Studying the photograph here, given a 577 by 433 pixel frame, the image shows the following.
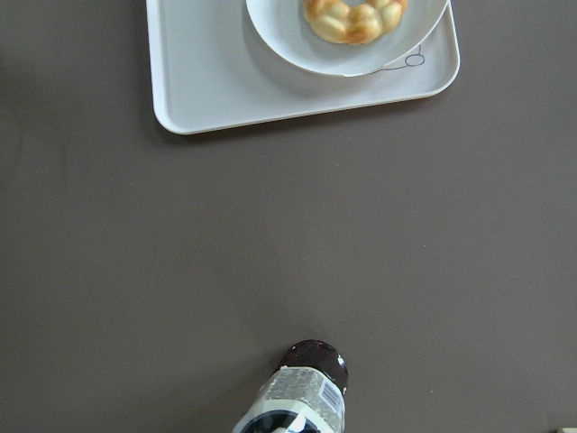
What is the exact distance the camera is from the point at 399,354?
1.260 feet

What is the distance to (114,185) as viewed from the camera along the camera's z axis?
0.44 m

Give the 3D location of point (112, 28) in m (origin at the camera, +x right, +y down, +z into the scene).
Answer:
(-0.198, -0.208, 0.464)

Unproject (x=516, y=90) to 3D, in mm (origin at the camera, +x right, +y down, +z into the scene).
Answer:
(214, -118, 393)

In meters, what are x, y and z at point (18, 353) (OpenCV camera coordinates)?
(-0.288, 0.147, 0.441)

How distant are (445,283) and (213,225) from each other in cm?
23.1

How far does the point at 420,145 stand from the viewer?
15.78 inches

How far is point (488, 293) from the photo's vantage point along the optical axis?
14.89 inches

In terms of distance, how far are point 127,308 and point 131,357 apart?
50 millimetres

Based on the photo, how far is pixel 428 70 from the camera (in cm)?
40.4

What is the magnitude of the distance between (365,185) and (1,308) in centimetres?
41.0

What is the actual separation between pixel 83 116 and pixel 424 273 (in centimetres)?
39.4

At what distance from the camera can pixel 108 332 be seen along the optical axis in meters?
0.43

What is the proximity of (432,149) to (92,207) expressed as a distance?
355 millimetres

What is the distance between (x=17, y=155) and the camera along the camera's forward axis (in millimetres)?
466

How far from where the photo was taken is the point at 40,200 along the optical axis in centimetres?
45.6

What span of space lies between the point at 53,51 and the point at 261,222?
31.3cm

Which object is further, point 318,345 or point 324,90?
point 324,90

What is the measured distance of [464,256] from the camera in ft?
1.26

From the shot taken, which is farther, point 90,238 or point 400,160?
point 90,238
